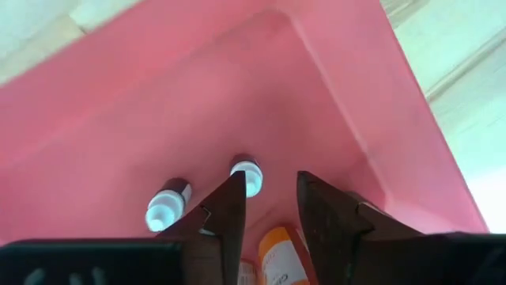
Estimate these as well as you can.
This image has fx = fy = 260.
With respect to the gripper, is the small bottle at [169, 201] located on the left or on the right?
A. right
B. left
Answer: B. left
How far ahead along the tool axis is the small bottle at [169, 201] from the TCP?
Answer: 1.8 centimeters
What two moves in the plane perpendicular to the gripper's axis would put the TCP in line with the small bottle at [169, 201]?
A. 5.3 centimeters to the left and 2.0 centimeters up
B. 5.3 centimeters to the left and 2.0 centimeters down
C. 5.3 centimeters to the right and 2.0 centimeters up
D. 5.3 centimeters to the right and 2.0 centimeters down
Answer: B. 5.3 centimeters to the left and 2.0 centimeters down
